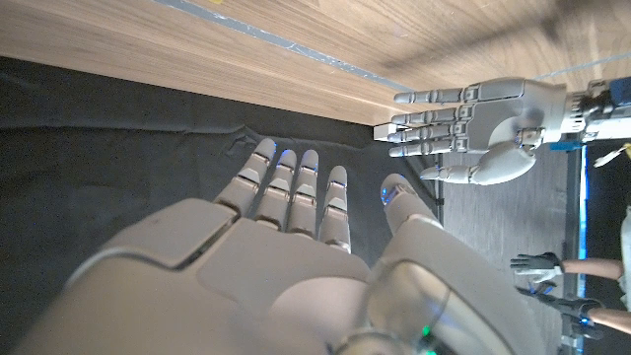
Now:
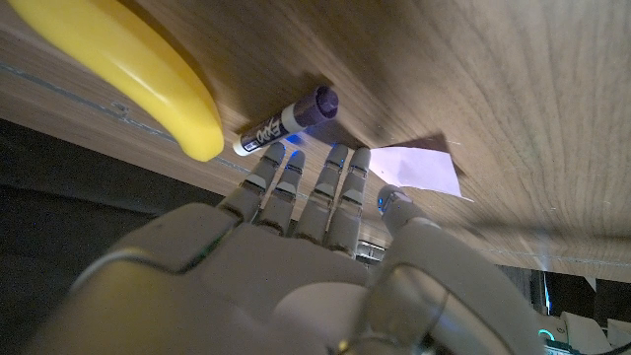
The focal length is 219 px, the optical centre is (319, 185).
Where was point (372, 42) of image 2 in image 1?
out of view
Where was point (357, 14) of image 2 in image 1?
out of view
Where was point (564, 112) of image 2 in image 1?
out of view
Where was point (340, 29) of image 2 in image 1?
out of view
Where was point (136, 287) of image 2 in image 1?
on the gripper
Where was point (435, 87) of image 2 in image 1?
out of view
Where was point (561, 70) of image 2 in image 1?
out of view
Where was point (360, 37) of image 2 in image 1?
out of view
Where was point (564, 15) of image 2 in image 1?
out of view
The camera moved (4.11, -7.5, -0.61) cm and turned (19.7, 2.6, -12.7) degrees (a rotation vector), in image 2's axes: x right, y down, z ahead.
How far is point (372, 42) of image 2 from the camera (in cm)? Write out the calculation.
Match in image 1: out of view, so can't triangulate
Depth ≈ 9.8 cm
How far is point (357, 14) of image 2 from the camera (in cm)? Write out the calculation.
Match in image 1: out of view, so can't triangulate
Depth ≈ 8.9 cm
